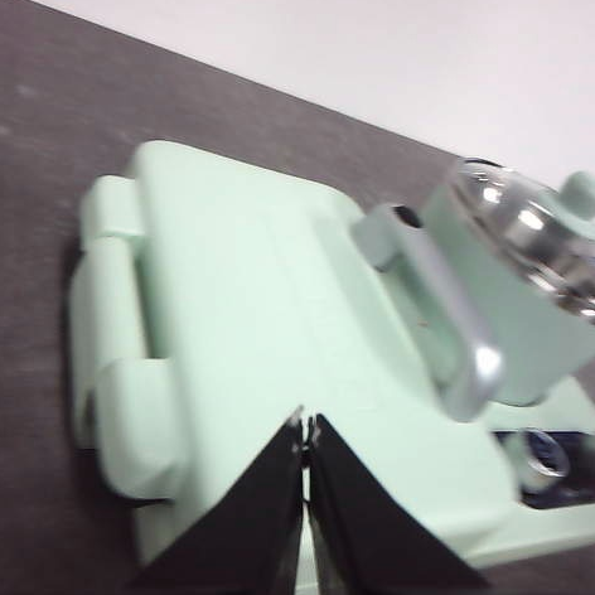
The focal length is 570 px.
the lid less than 0.4 metres from the end effector fingertips
Answer yes or no.
Yes
